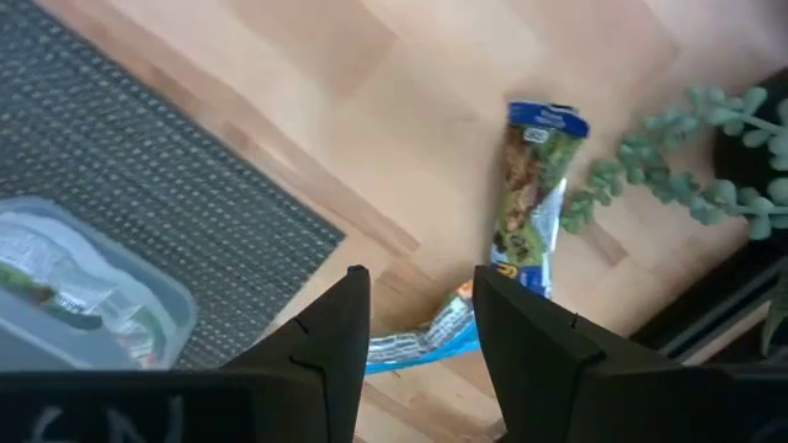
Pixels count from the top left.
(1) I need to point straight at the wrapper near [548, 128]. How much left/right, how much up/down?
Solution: 64 millimetres right; 29 millimetres up
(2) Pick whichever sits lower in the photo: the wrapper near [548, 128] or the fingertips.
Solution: the fingertips
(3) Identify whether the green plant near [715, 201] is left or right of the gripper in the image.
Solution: right
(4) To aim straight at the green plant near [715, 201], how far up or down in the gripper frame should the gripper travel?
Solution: 2 millimetres up
